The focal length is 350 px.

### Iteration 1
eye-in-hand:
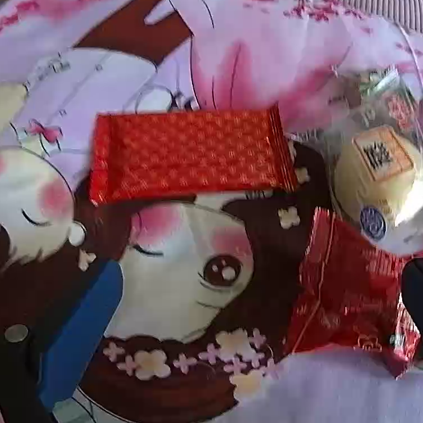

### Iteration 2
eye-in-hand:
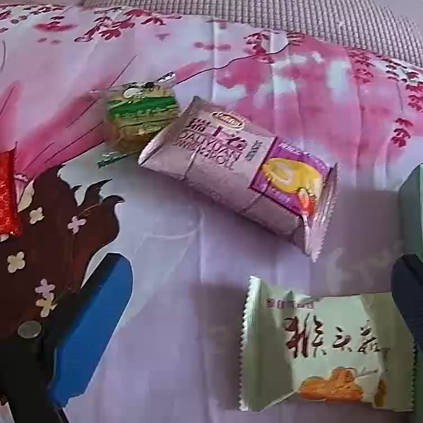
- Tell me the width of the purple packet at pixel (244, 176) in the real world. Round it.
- 0.05 meters
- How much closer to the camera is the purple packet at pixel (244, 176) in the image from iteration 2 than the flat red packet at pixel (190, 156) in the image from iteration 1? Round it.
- 0.03 meters
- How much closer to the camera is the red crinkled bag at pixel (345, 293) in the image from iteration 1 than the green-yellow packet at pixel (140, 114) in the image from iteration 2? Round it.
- 0.07 meters
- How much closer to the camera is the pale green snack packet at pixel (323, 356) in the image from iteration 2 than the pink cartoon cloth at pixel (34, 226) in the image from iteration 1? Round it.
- 0.03 meters
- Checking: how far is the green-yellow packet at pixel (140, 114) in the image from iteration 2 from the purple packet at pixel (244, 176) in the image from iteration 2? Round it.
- 0.09 meters
